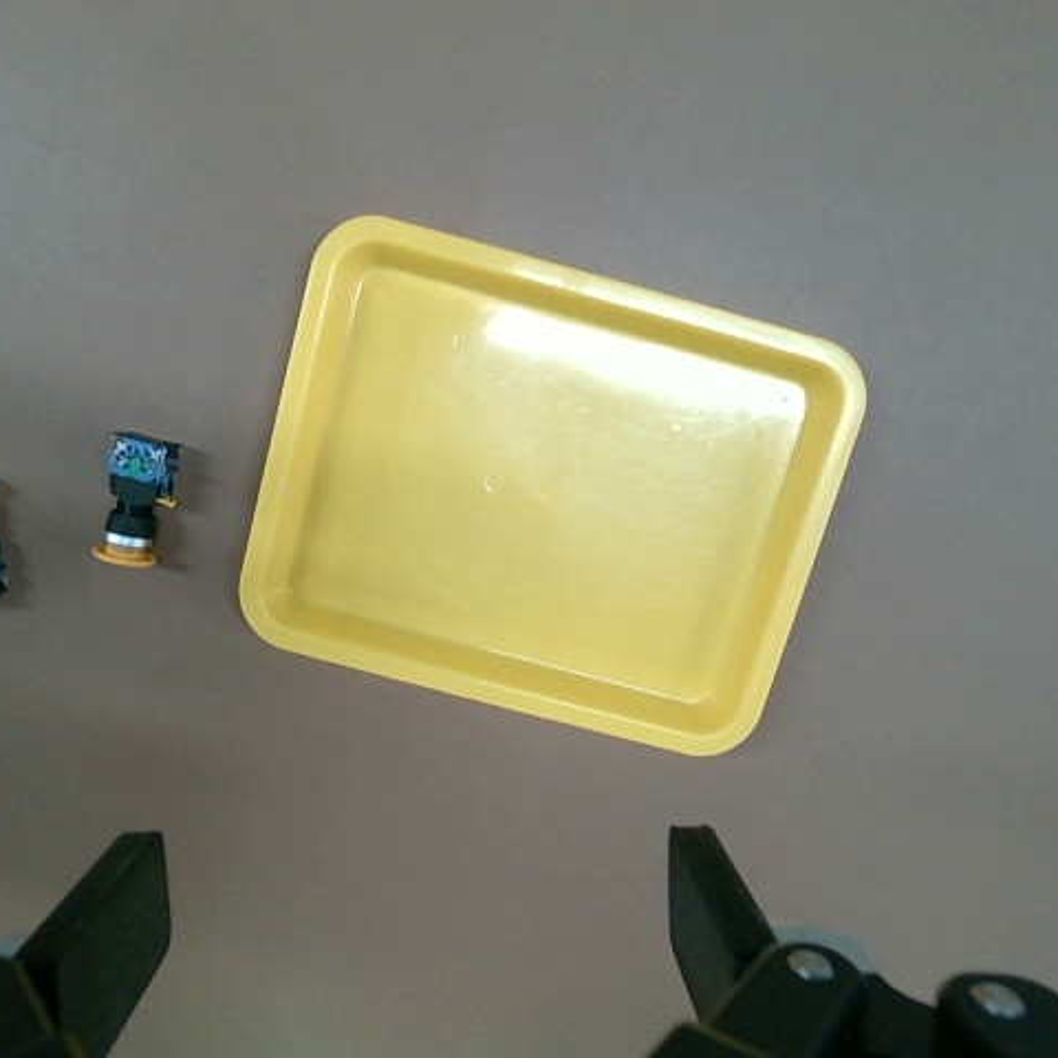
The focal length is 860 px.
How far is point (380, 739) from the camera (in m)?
0.565
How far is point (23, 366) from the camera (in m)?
0.529
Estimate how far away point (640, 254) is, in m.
0.507
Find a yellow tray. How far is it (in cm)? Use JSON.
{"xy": [549, 490], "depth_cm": 53.3}
